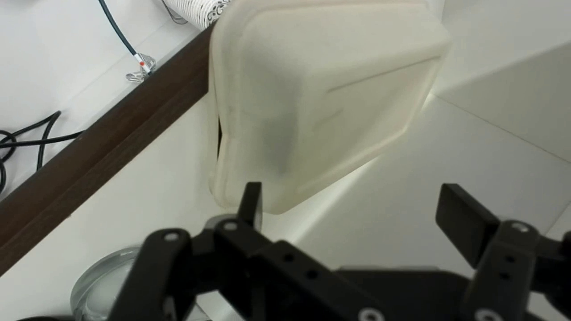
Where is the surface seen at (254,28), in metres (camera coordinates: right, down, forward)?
(-0.017, -0.070, 0.171)

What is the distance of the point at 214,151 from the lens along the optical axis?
0.231 m

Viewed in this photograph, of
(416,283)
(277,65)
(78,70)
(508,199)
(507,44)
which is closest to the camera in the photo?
(416,283)

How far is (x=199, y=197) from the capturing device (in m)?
0.274

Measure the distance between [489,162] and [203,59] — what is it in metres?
0.456

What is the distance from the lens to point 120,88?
780 mm

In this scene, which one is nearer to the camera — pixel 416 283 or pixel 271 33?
pixel 416 283

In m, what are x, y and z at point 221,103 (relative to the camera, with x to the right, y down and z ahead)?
(-0.040, -0.035, 0.197)

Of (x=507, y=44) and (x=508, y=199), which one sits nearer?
(x=507, y=44)

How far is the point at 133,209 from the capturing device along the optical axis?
237 millimetres

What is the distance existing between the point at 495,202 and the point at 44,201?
0.525 m

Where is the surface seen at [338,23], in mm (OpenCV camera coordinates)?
(29, -80, 188)

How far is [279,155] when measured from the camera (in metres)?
0.204

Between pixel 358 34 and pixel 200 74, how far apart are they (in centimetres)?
11.7

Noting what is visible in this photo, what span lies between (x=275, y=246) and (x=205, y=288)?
0.038m

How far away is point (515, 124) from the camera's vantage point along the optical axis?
496 millimetres

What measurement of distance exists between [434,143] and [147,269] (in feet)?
1.713

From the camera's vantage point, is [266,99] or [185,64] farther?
[185,64]

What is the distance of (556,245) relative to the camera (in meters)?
0.113

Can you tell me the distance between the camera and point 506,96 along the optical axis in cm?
47.1

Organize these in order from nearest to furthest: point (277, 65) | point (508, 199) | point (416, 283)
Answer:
1. point (416, 283)
2. point (277, 65)
3. point (508, 199)

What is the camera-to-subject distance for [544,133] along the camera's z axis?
471 millimetres

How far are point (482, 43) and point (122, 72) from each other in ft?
2.512
